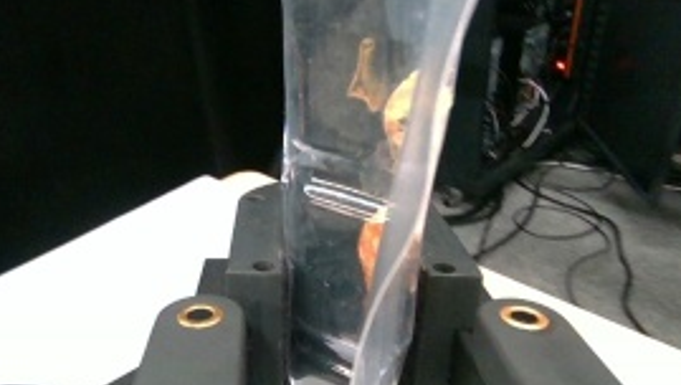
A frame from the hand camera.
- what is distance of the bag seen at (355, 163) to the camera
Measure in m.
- 0.077 metres.
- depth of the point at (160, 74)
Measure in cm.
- 121.2 centimetres.
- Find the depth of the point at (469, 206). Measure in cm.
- 172.0 centimetres.
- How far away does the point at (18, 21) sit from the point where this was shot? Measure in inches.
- 38.2 inches.
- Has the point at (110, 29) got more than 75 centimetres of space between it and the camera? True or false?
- True.
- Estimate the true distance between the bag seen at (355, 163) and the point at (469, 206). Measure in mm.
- 1688 millimetres.
